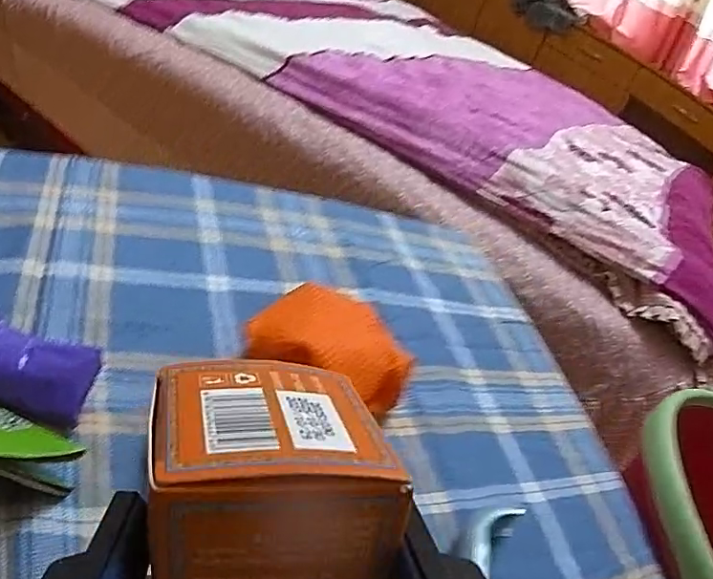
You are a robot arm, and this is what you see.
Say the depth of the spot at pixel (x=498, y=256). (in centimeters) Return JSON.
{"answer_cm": 80.1}

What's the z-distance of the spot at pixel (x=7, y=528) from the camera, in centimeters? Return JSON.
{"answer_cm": 17.1}

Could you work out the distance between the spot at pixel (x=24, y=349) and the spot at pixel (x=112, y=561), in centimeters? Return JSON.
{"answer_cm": 16.3}

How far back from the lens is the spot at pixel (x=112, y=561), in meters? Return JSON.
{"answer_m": 0.083}

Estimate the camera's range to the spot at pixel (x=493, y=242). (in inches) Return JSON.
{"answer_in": 32.0}

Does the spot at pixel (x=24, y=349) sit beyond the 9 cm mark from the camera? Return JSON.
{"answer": true}

